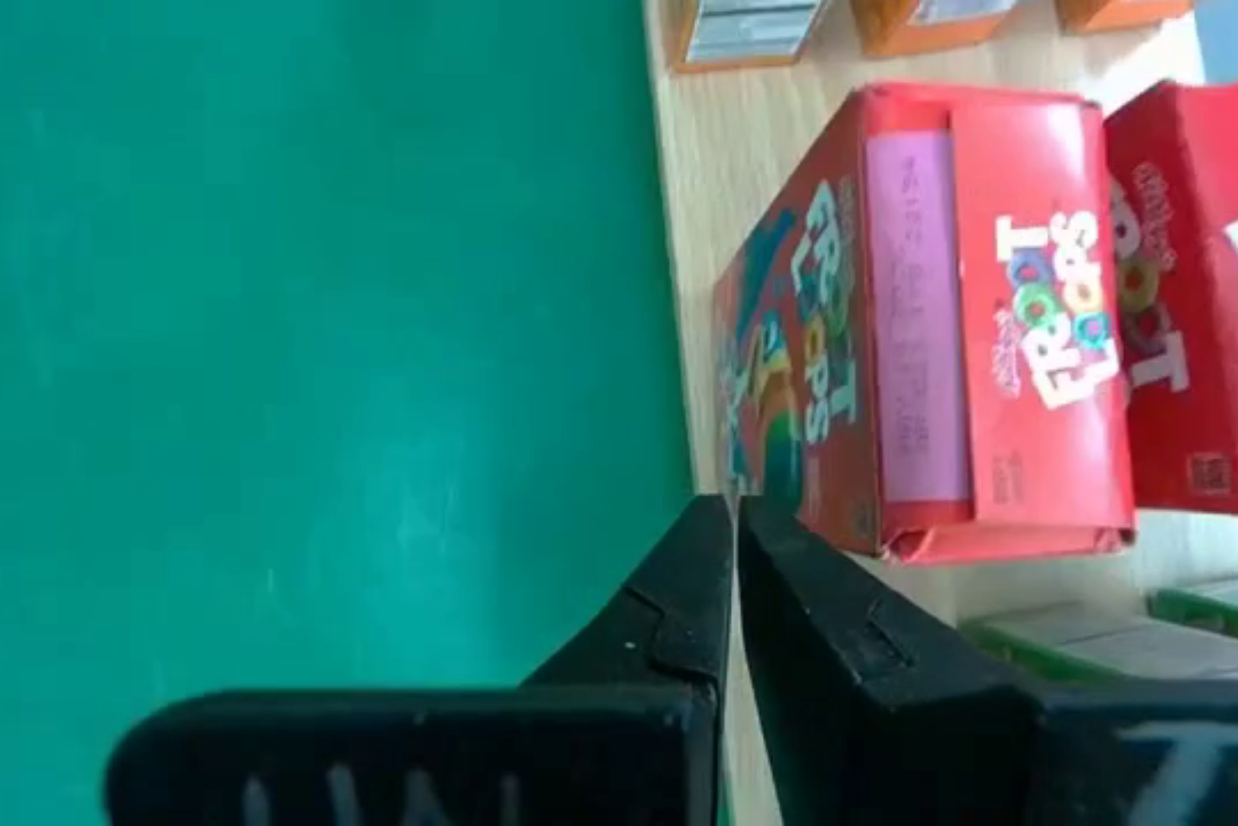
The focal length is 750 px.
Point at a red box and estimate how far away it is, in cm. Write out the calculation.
Pixel: (922, 398)
Endpoints: (910, 86), (928, 561)
Size in pixels = √((928 - 910)² + (561 - 86)²) = 475 px
True size ≈ 7.1 cm
Depth = focal length × true size / size in pixels = 750 × 7.1 / 475 = 11.2 cm
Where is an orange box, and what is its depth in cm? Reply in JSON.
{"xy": [902, 33], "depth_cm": 23.0}
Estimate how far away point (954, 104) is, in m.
0.11
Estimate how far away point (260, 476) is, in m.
0.25
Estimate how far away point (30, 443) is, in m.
0.24
